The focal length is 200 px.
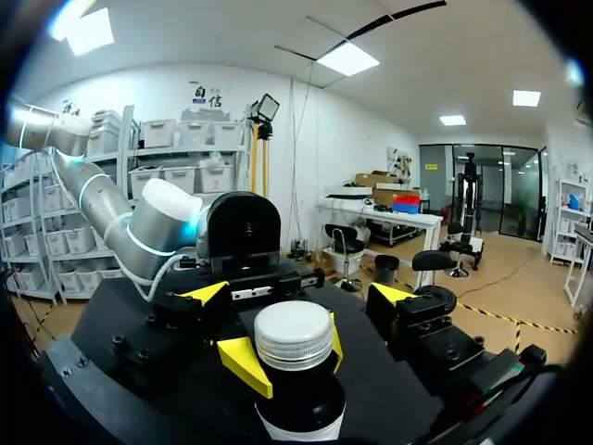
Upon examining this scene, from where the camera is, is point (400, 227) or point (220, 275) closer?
point (220, 275)

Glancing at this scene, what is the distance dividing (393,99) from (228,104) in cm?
272.2

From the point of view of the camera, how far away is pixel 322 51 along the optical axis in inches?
64.64

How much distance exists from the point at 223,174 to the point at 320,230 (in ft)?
5.766

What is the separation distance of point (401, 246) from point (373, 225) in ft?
1.980

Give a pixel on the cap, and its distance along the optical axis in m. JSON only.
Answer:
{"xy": [294, 336], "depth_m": 0.069}

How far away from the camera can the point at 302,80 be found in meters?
2.357

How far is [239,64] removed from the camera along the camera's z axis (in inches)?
71.10

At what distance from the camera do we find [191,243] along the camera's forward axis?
27.3 cm

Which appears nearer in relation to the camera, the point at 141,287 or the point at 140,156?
the point at 141,287

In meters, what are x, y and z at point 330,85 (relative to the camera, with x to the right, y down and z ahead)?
(0.454, -2.062, 2.495)

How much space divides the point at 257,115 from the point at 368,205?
147.7 cm

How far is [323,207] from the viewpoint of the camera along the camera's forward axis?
2.359m

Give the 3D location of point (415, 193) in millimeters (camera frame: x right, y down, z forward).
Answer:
(1937, -436, 2883)

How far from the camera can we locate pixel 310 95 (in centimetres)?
250.5

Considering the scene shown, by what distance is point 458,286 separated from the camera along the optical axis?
1535mm

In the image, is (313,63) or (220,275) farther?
(313,63)

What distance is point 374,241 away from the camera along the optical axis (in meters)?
3.255
